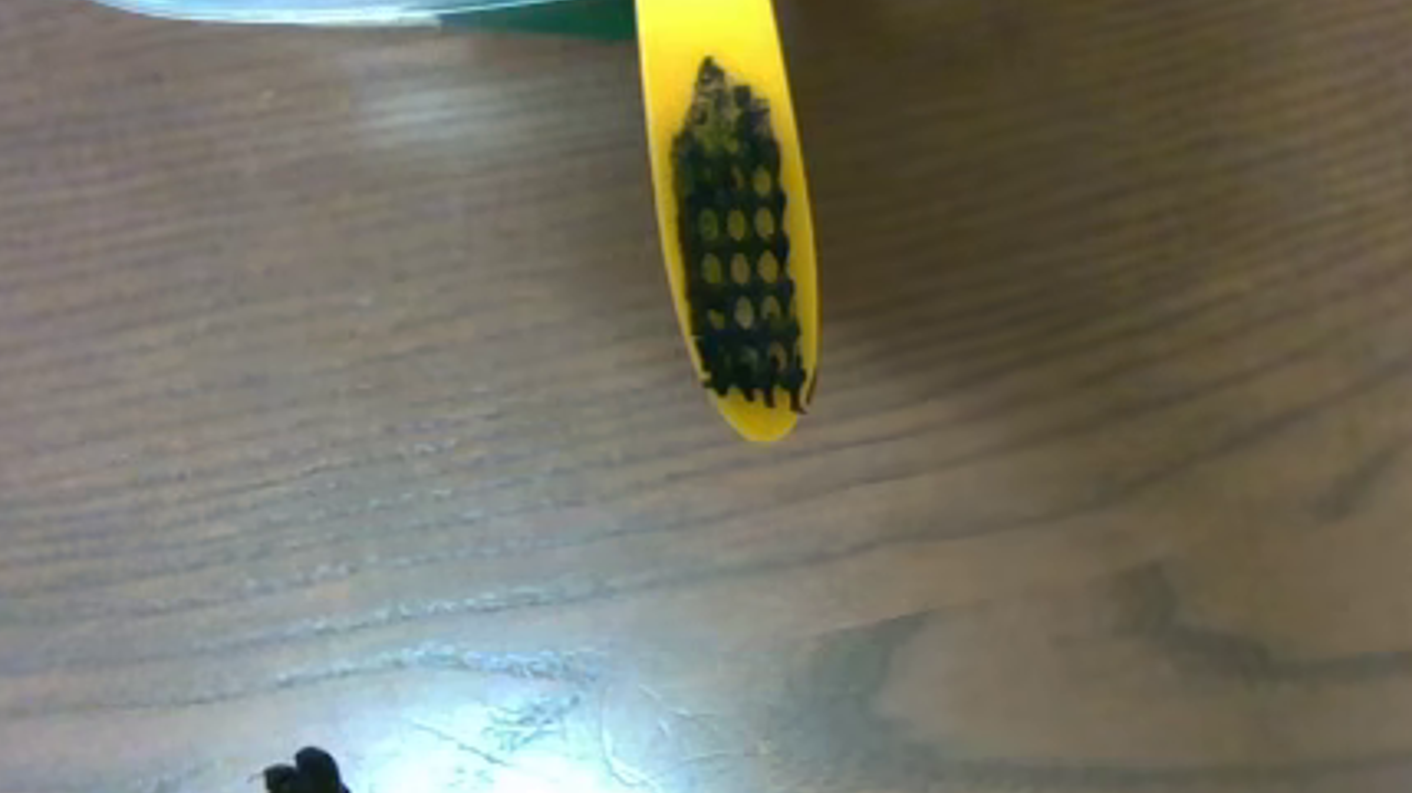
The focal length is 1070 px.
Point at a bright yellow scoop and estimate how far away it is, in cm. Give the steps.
Position in the image: (725, 143)
Endpoints: (652, 157), (794, 130)
Size in pixels = √((794 − 652)² + (157 − 130)²) = 145 px
Actual size ≈ 2.1 cm
Distance = focal length × actual size ÷ size in pixels = 1070 × 2.1 ÷ 145 = 15.5 cm
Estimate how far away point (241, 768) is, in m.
0.22
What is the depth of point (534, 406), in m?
0.23
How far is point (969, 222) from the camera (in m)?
0.24
